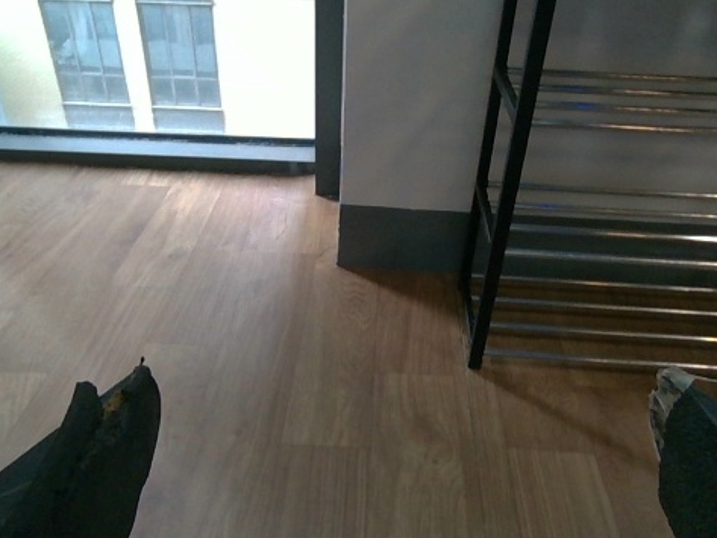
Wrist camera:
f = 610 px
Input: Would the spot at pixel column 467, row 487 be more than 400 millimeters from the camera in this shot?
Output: yes
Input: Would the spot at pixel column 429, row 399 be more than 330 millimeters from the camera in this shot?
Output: yes
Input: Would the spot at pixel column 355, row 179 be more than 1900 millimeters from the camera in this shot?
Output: no
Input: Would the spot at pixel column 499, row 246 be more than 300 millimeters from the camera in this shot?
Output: yes
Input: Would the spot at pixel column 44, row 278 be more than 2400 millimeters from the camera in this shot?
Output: no
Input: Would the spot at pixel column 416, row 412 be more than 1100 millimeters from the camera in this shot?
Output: no
